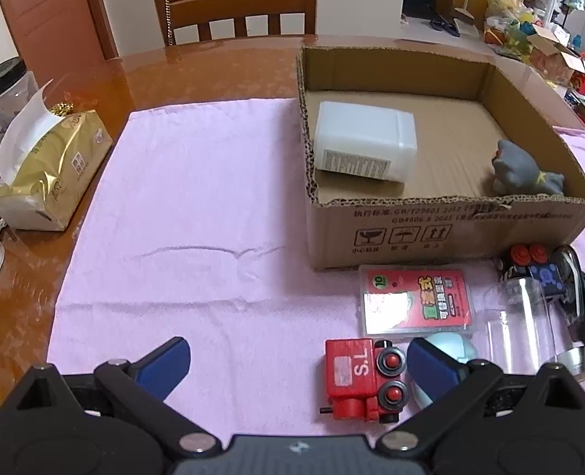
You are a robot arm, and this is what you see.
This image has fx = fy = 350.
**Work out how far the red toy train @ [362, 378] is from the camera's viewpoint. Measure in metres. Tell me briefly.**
0.184 m or so.

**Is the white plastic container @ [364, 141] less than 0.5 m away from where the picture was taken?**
Yes

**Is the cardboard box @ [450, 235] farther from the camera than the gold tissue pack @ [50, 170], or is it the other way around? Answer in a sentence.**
That's the gold tissue pack.

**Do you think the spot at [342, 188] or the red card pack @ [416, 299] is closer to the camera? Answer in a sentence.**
It looks like the red card pack @ [416, 299] is nearer.

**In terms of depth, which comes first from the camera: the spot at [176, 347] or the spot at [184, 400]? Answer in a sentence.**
The spot at [176, 347] is nearer.

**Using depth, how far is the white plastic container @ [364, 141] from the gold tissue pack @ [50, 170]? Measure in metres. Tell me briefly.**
Just about 0.290 m.

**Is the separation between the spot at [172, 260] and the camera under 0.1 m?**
No

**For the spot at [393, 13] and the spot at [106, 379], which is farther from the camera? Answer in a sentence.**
The spot at [393, 13], it's more distant.

